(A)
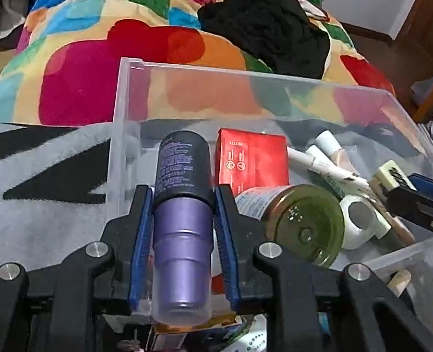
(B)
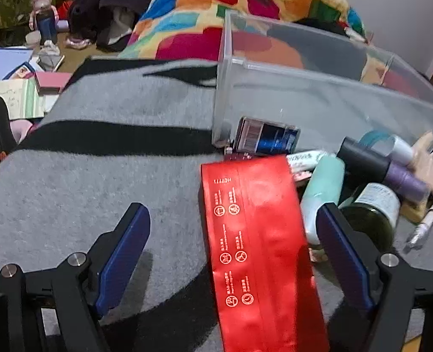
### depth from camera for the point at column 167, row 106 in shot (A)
Roughly 0.220 m

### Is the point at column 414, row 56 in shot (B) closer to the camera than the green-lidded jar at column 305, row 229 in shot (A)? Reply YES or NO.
NO

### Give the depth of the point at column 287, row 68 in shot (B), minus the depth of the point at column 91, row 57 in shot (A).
-0.189 m

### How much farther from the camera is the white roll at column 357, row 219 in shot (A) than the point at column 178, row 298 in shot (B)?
0.089 m

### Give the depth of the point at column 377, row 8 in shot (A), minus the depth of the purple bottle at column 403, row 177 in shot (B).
1.635 m

